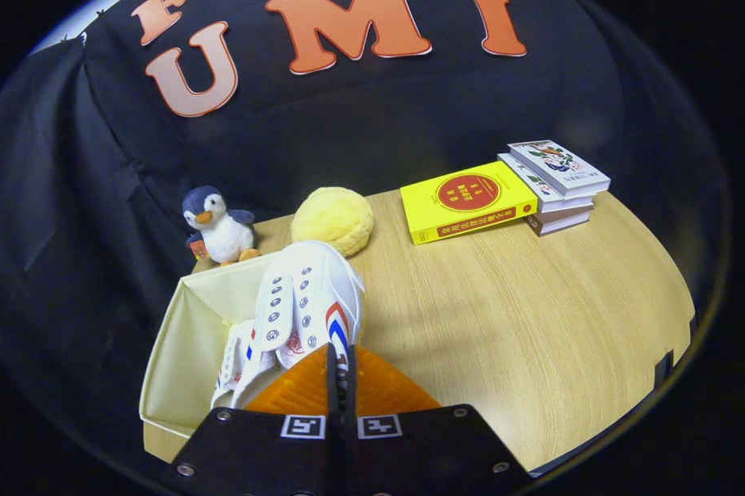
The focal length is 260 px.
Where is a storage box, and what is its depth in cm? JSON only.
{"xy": [212, 304], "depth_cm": 38.0}
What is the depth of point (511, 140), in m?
0.621
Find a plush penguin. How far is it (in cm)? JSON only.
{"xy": [223, 225], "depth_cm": 55.8}
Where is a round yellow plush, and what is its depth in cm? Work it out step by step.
Position in the image: (334, 219)
Edge pixels: (298, 209), (372, 229)
Span in the image = √((372 − 298)² + (229 − 209)²) = 77 px
Physical span ≈ 15.0 cm
Depth = focal length × physical span ÷ span in the image = 260 × 15.0 ÷ 77 = 50.6 cm
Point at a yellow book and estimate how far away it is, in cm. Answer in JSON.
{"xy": [463, 201], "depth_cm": 49.5}
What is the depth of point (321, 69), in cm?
54.2
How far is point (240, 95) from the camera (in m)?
0.596
